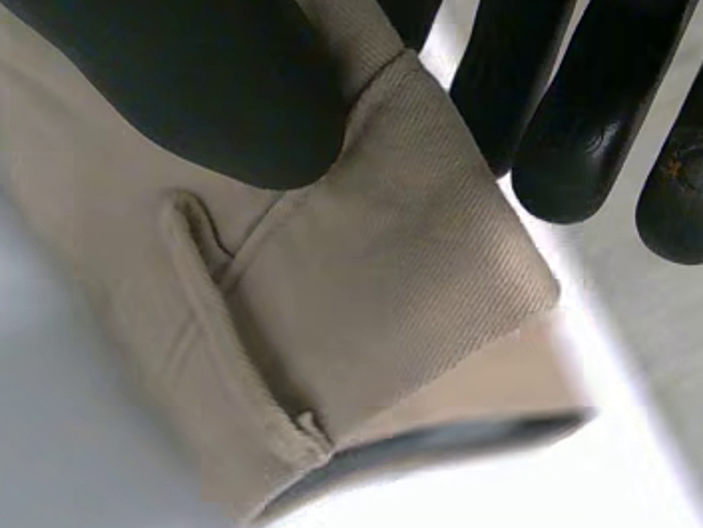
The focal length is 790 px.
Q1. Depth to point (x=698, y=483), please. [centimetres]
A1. Roughly 55.8 cm

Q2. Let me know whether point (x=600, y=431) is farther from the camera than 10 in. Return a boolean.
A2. True

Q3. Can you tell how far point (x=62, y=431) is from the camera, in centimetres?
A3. Roughly 21.8 cm

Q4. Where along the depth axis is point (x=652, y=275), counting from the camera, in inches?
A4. Roughly 22.2 in

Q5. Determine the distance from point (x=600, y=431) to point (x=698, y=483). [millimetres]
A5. Roughly 132 mm

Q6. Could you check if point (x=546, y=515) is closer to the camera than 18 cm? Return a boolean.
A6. False

